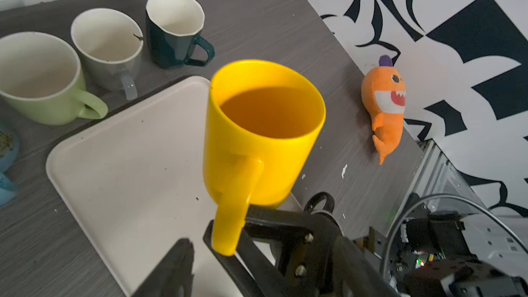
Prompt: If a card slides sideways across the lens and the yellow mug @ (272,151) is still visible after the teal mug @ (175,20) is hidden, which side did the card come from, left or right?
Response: Left

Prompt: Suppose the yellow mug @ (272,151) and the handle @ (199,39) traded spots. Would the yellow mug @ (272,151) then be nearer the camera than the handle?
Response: No

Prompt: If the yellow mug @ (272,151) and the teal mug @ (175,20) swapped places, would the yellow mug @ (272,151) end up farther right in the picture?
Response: No

